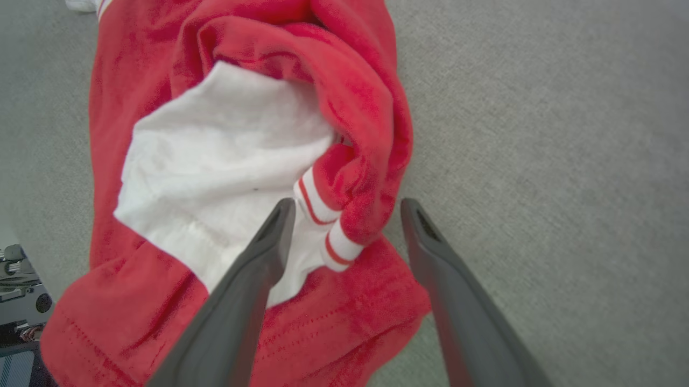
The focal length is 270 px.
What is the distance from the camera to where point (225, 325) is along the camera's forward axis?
0.201 feet

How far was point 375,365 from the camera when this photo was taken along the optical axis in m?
0.12

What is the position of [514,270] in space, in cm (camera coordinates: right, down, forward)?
(8.4, 3.9, 12.6)

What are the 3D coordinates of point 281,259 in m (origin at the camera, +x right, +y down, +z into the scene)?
(-0.020, 0.023, 0.087)

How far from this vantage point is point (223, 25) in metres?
0.09

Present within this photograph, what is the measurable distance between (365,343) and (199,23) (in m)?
0.15

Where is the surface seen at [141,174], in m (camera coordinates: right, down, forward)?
(-0.086, -0.007, 0.109)

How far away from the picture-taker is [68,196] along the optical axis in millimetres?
150

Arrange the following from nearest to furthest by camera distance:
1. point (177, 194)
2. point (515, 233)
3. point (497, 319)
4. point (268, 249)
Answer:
point (497, 319)
point (268, 249)
point (177, 194)
point (515, 233)

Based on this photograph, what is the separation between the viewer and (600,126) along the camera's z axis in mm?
150

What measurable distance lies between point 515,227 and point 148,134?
0.18 metres

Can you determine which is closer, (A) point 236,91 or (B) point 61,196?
(A) point 236,91

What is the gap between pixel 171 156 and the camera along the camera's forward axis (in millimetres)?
111

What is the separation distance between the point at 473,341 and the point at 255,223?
9.0 centimetres

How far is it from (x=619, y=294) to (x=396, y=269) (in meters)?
0.11

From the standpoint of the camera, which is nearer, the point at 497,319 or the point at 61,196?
the point at 497,319

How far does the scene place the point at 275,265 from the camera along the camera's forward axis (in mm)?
84

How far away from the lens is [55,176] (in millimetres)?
154

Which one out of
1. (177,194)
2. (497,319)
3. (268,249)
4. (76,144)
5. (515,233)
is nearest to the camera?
(497,319)

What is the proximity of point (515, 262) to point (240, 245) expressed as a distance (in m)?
0.13

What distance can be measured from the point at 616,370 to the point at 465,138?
133 millimetres

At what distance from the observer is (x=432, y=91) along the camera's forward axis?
15.5cm
